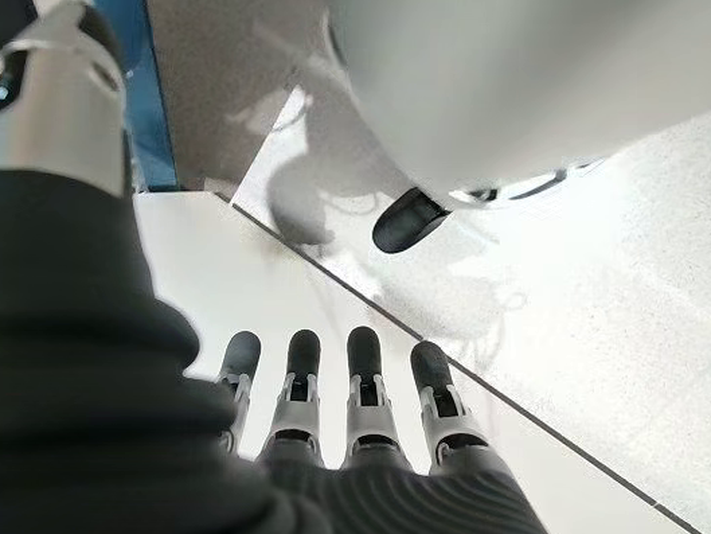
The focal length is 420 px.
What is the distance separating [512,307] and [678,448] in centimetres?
30.3

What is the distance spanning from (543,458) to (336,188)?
43.8cm

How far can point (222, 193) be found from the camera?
26.58 inches

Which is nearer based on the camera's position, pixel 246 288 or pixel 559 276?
pixel 246 288

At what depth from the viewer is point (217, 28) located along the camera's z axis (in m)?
0.632

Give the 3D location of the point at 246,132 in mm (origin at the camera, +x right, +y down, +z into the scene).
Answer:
(-173, -213, 654)

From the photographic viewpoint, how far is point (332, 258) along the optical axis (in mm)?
674

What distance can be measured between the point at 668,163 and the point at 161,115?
0.623 metres

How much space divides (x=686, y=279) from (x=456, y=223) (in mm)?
301

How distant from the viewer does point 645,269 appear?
625mm

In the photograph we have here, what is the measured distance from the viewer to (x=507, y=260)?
643 millimetres

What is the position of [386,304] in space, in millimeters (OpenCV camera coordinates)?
(48, 60, 678)

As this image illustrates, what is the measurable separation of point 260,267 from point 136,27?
0.256m

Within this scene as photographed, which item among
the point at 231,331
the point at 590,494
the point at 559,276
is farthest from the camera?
the point at 559,276

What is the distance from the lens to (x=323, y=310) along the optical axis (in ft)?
1.597

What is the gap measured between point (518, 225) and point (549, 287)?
100mm

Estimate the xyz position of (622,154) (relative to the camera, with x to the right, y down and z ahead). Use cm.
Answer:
(34.7, -14.9, 60.0)

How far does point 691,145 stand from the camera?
591 mm

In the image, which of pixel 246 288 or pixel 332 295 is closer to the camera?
pixel 246 288

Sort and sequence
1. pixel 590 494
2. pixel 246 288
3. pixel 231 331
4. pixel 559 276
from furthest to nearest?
1. pixel 559 276
2. pixel 590 494
3. pixel 246 288
4. pixel 231 331

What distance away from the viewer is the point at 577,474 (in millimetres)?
539

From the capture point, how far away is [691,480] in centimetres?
67.7
